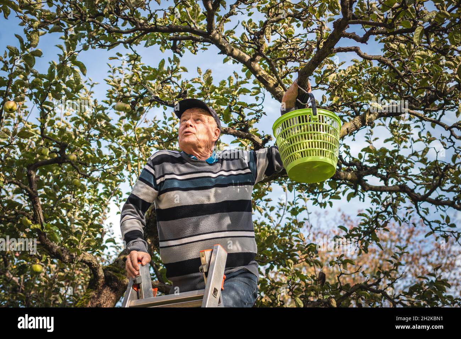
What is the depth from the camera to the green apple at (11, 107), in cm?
393.9
